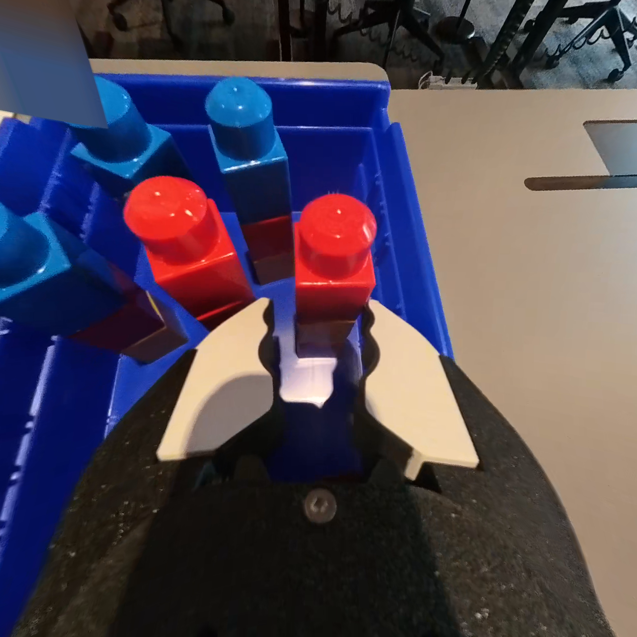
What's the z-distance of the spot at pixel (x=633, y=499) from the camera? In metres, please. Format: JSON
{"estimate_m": 0.208}
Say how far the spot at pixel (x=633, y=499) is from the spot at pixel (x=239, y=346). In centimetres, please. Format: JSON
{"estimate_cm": 32.4}
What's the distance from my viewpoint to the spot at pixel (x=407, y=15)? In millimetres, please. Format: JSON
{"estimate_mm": 1437}
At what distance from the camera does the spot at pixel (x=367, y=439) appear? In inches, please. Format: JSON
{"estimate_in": 2.9}
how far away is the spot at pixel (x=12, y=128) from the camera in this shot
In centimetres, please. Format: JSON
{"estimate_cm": 14.1}
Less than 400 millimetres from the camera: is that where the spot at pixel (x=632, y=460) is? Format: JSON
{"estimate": true}
